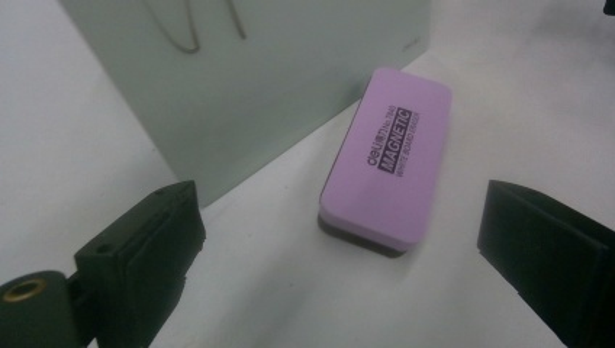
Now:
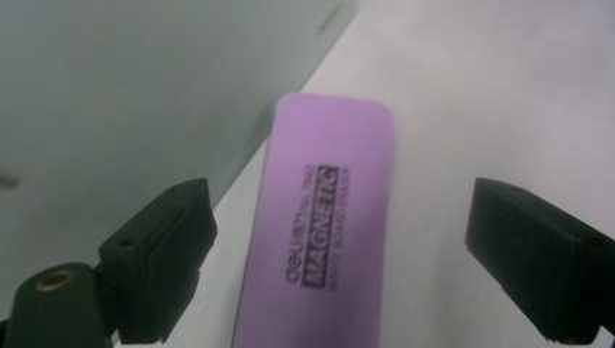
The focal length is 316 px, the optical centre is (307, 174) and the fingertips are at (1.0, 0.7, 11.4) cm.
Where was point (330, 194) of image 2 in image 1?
[404, 124]
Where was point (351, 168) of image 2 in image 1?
[420, 114]
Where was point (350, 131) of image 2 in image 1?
[422, 95]
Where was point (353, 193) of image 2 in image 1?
[420, 127]
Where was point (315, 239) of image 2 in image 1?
[391, 145]
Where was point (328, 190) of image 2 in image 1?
[403, 121]
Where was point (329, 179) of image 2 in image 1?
[405, 116]
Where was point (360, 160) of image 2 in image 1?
[427, 111]
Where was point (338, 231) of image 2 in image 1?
[407, 144]
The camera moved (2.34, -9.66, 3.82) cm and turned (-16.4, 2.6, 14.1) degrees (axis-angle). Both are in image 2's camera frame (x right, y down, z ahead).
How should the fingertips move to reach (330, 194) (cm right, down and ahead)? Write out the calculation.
Match in image 1: (404, 124)
Lens distortion: small
Without the rotation = (404, 124) rotated by (16.4, -2.6, -14.1) degrees = (370, 3)
Parallax in y = 3 - 194 = -191 px
Pixels from centre = 3 - 174 = -171 px
Depth = (focal length * move down - pixels from centre * move ahead) / parallax = (316 * (-9.66) - (-171) * 3.82) / (-191) = (-3052.56 - (-653.22)) / (-191) = -2399.34 / (-191) = 12.6 cm
Right of the camera = (x - centre x) * depth / focal length = (330 - 307) * 12.6 / 316 = 0.9 cm
Down from the camera = (y - centre y) * depth / focal length = (194 - 174) * 12.6 / 316 = 0.8 cm
Offset = (right, down, depth) - fingertips = (0.9, 0.8, 12.6) - (1.0, 0.7, 11.4) = (-0.1, 0.1, 1.2) cm
Is that point where the fingertips would close? maybe
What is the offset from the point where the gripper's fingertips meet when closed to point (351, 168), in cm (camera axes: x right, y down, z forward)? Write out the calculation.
Match in image 1: (420, 114)
Lens distortion: small
Without the rotation = (420, 114) rotated by (16.4, -2.6, -14.1) degrees = (385, -13)
Parallax in y = -13 - 168 = -181 px
Pixels from centre = -13 - 174 = -187 px
Depth = (focal length * move down - pixels from centre * move ahead) / parallax = (316 * (-9.66) - (-187) * 3.82) / (-181) = (-3052.56 - (-714.34)) / (-181) = -2338.22 / (-181) = 12.9 cm
Right of the camera = (x - centre x) * depth / focal length = (351 - 307) * 12.9 / 316 = 1.8 cm
Down from the camera = (y - centre y) * depth / focal length = (168 - 174) * 12.9 / 316 = -0.2 cm
Offset = (right, down, depth) - fingertips = (1.8, -0.2, 12.9) - (1.0, 0.7, 11.4) = (0.8, -0.9, 1.5) cm
Is that point where the fingertips would close? no
